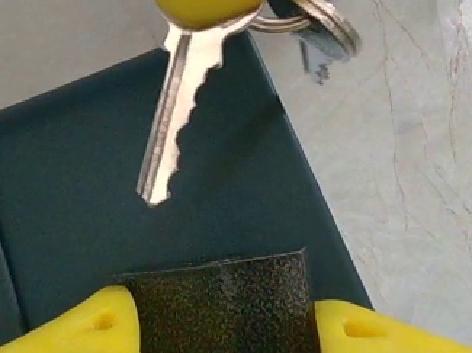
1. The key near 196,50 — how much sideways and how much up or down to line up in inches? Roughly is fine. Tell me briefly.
The offset is 0 in left and 2 in up.
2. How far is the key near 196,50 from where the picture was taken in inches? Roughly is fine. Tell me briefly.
About 3 in.
